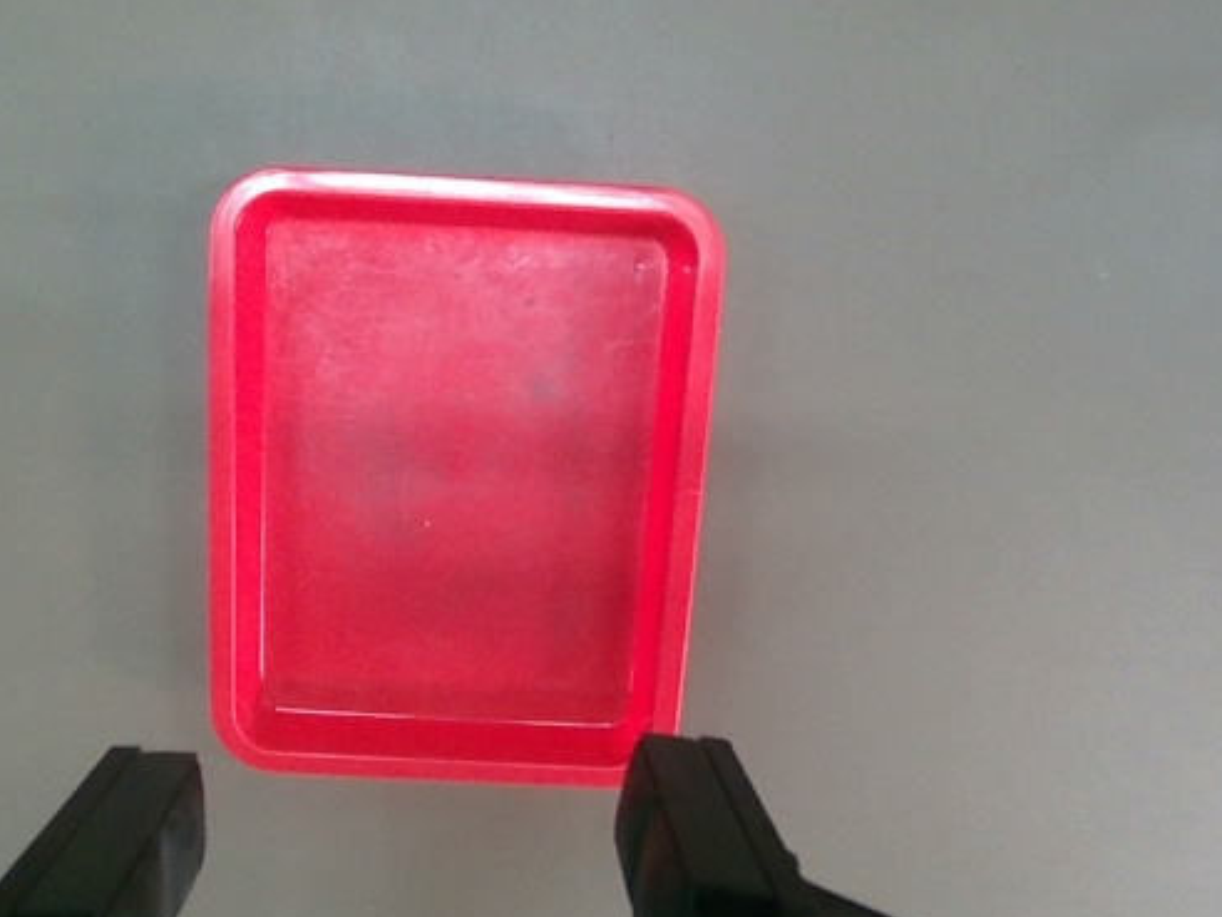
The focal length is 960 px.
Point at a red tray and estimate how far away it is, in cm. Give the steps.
Location: (460, 366)
Endpoints: (438, 776), (470, 181)
Size in the image = √((470 − 438)² + (776 − 181)²) = 596 px
Actual size ≈ 32.9 cm
Depth = focal length × actual size ÷ size in the image = 960 × 32.9 ÷ 596 = 53.0 cm
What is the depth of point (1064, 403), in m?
0.534
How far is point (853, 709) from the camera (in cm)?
57.0
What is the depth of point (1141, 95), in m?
0.503
